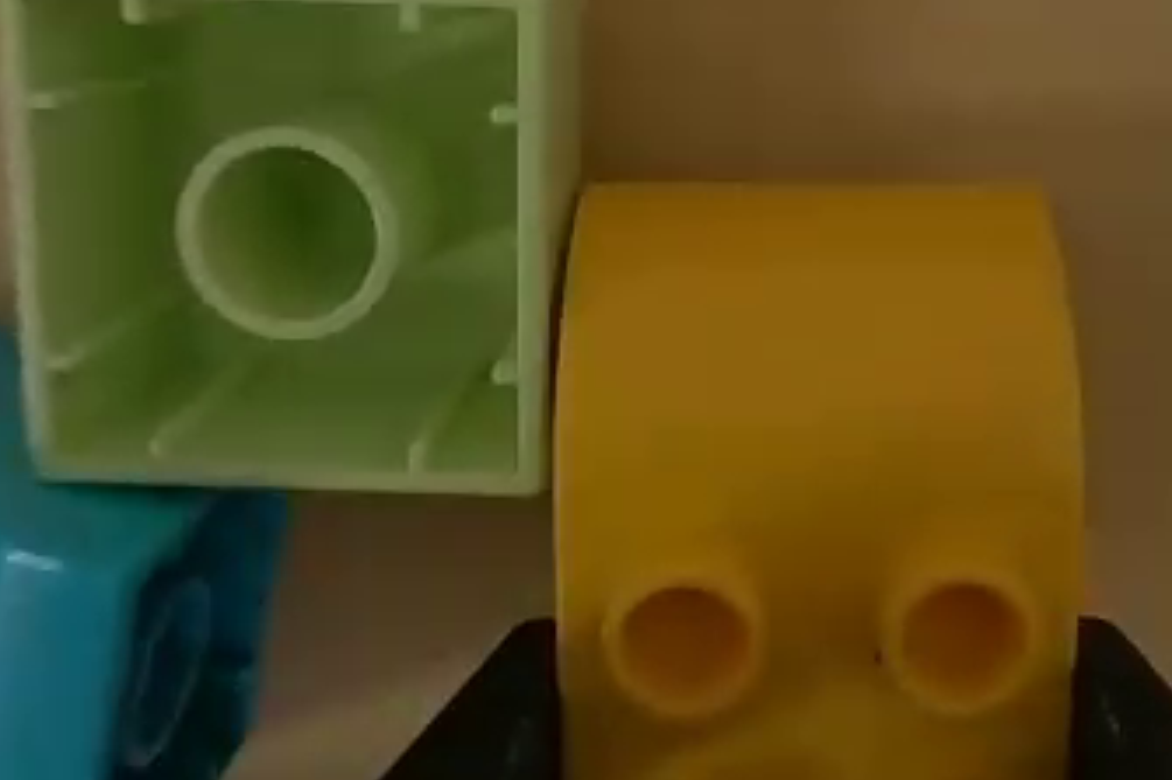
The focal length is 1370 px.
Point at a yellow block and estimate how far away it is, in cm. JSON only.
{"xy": [820, 386], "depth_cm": 8.1}
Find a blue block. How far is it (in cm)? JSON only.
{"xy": [5, 662], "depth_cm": 7.9}
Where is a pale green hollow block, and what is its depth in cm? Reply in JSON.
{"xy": [292, 183], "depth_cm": 8.6}
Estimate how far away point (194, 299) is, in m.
0.090
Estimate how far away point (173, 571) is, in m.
0.086
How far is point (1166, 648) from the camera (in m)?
0.114
